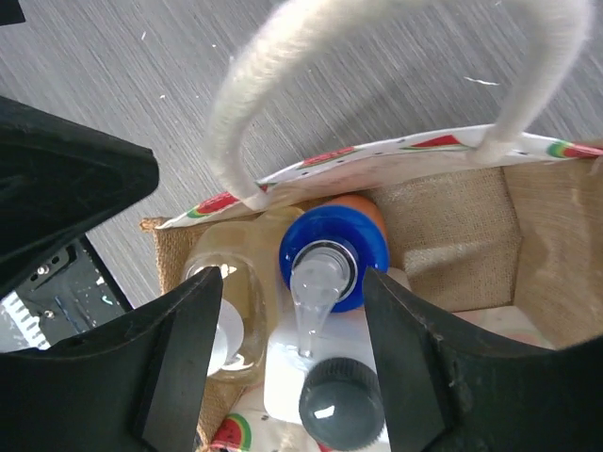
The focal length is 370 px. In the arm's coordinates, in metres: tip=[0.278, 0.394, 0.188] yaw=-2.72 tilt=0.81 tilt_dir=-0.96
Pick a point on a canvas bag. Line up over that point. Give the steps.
Canvas bag: pixel (488, 231)
Where the gripper would land: (291, 274)
Gap right in the picture ≈ 0.124 m
Gap up in the picture ≈ 0.005 m
Picture right, in the arm's axes = (cos(yaw), sin(yaw)) = (cos(-2.72), sin(-2.72)) = (-0.912, -0.409)
Picture up, in the arm's axes = (-sin(yaw), cos(yaw)) = (0.409, -0.912)
Move = gap right × picture right + gap up × picture up = 0.124 × (-0.912, -0.409) + 0.005 × (0.409, -0.912) = (-0.111, -0.055) m
Goal = tip + move = (0.278, 0.394) + (-0.111, -0.055) = (0.167, 0.339) m
Distance to move = √((-0.111)² + (-0.055)²) = 0.124 m
Already lined up (within 0.02 m)? 0.124 ≥ 0.02, so no
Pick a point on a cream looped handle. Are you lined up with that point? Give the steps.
Cream looped handle: pixel (302, 27)
Where the gripper would land: (291, 274)
Gap right in the picture ≈ 0.019 m
Gap up in the picture ≈ 0.059 m
Picture right, in the arm's axes = (cos(yaw), sin(yaw)) = (cos(-2.72), sin(-2.72)) = (-0.912, -0.409)
Picture up, in the arm's axes = (-sin(yaw), cos(yaw)) = (0.409, -0.912)
Move = gap right × picture right + gap up × picture up = 0.019 × (-0.912, -0.409) + 0.059 × (0.409, -0.912) = (0.007, -0.062) m
Goal = tip + move = (0.278, 0.394) + (0.007, -0.062) = (0.285, 0.332) m
Distance to move = √(0.007² + (-0.062)²) = 0.062 m
Lined up (within 0.02 m)? 0.062 ≥ 0.02, so no
